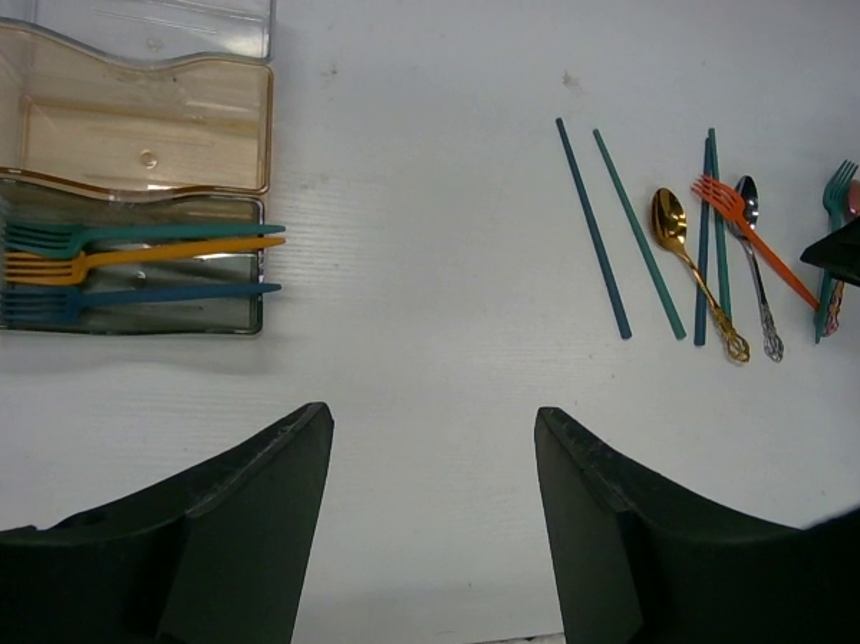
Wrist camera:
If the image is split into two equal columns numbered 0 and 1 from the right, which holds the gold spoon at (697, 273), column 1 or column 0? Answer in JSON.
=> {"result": "column 0"}
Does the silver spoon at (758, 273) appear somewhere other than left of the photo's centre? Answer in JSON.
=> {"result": "yes"}
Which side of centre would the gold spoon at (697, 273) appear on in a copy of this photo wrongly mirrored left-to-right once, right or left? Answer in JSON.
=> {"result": "left"}
